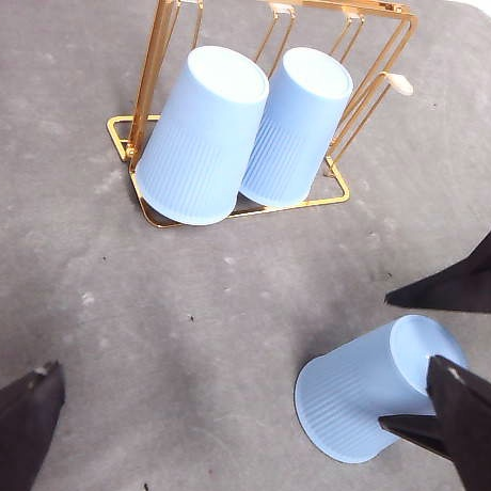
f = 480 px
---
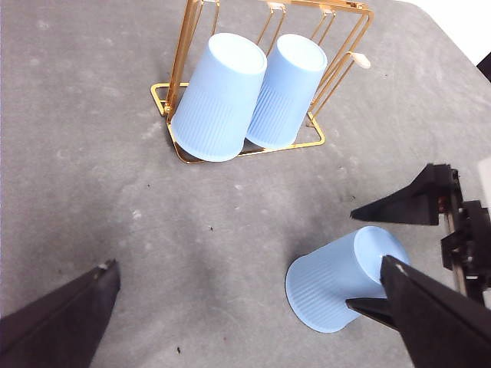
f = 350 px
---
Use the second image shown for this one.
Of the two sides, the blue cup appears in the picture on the right.
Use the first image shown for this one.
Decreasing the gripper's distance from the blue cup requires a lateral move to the right.
